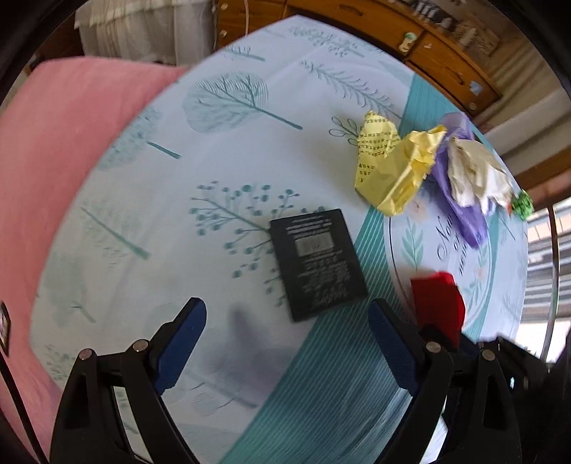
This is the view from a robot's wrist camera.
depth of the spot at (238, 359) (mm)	138
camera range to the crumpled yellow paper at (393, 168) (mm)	132
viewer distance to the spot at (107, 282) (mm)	130
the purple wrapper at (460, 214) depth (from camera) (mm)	172
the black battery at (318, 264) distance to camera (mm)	153
